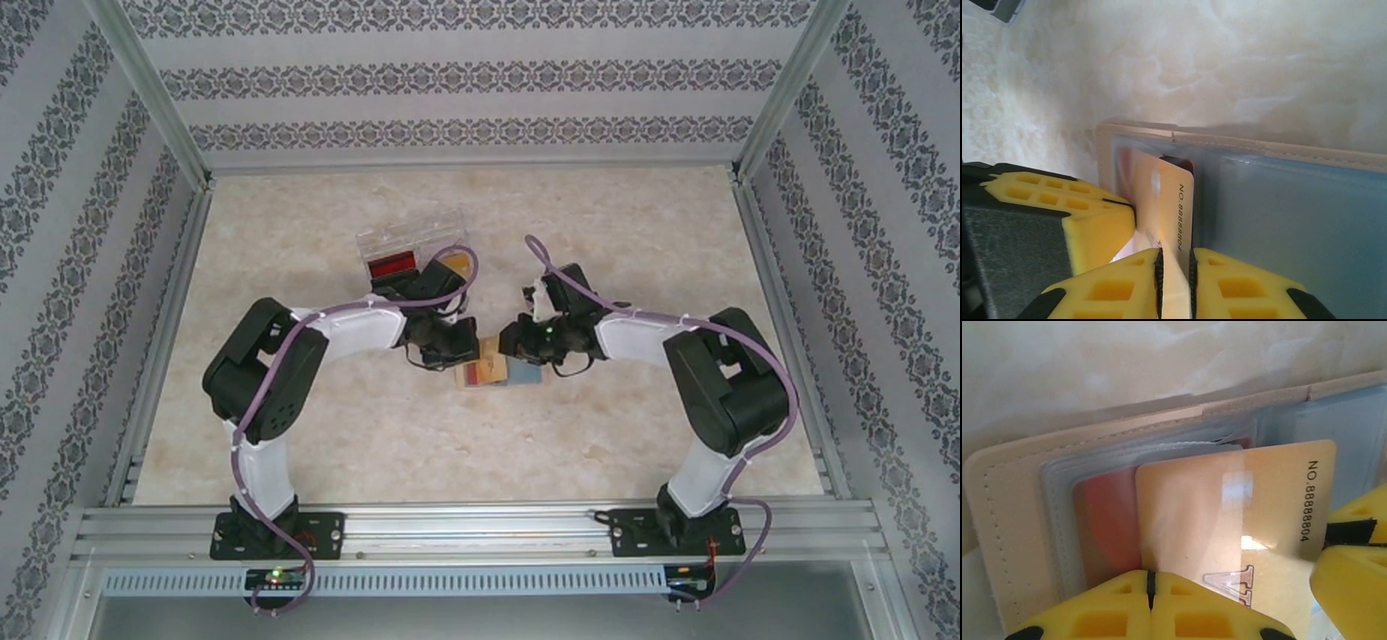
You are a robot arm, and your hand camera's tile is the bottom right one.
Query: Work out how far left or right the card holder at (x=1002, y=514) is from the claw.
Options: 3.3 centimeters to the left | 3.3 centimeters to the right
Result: 3.3 centimeters to the left
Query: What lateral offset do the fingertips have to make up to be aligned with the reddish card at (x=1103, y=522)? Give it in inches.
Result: 0.5 inches to the left
